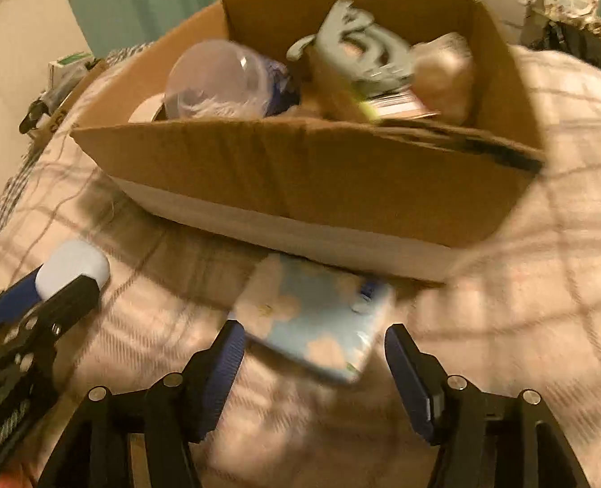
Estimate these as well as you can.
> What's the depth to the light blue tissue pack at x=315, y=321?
11.7 cm
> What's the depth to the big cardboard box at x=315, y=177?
7.9 cm
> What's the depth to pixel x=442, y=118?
12.3 cm
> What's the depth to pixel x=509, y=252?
12.0 cm
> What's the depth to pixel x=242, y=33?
20.0 cm
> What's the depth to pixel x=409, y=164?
6.2 cm
